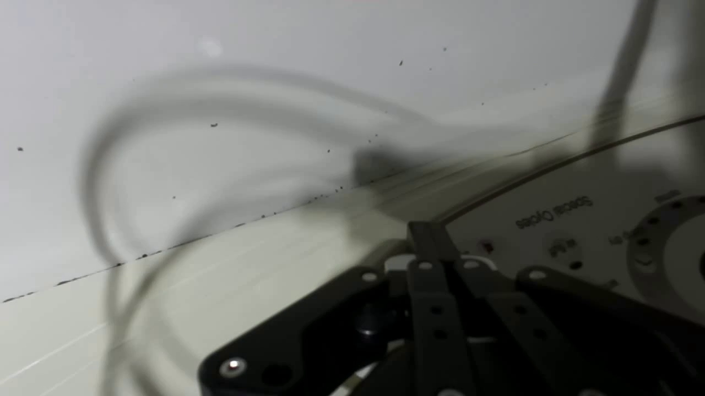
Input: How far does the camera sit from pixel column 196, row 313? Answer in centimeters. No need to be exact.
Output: I'd estimate 17 cm.
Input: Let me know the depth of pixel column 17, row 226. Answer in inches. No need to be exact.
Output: 6 in from the camera.
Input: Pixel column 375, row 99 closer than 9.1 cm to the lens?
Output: no
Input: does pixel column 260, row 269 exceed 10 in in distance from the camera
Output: no
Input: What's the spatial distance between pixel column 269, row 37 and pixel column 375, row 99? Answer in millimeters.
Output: Around 54 mm.
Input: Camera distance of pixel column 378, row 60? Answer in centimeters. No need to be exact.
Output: Its depth is about 18 cm.
